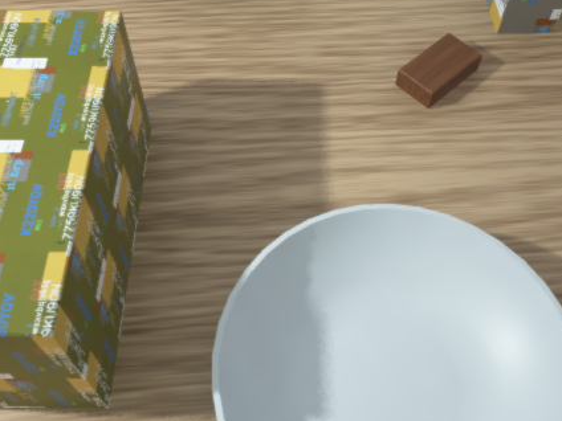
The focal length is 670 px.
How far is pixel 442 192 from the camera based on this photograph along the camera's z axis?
408 millimetres

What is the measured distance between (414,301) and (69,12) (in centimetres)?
24.1

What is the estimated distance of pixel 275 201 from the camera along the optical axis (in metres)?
0.405

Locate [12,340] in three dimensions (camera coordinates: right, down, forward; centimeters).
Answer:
(-10.3, 5.0, 26.0)

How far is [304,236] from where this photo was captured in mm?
352

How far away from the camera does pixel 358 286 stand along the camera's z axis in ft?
1.202

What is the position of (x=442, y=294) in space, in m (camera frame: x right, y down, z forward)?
(0.087, 0.045, 0.362)

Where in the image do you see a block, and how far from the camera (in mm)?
(438,70), 439 mm

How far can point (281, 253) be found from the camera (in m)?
0.348

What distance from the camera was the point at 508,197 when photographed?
0.406 metres

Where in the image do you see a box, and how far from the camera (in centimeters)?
(29, 219), 28.1 centimeters

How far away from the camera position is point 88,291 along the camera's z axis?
30.1cm

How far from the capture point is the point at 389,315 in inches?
14.25

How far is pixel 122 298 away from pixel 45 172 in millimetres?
98

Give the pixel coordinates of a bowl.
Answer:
[398, 362]
